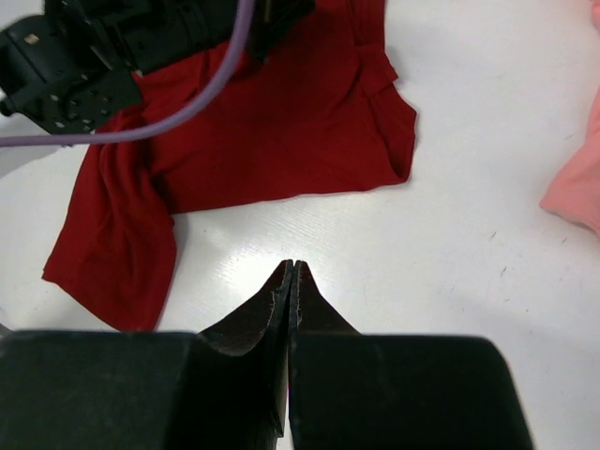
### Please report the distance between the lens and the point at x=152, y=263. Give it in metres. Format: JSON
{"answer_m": 0.480}

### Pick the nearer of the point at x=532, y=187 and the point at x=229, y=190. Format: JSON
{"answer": "point at x=532, y=187"}

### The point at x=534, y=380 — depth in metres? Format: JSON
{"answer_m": 0.357}

